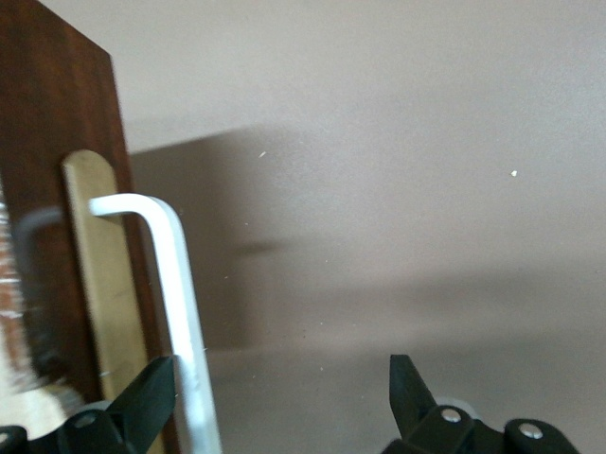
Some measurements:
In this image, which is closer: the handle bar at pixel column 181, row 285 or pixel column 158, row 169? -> Pretty sure it's the handle bar at pixel column 181, row 285.
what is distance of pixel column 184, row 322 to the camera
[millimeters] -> 148 millimeters, roughly.
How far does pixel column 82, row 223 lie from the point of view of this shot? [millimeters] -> The camera is 152 millimeters from pixel column 82, row 223.
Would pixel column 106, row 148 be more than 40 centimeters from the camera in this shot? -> No
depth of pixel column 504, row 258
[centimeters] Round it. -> Looks like 27 centimeters.
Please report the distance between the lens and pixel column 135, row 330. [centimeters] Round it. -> I'd estimate 17 centimeters.
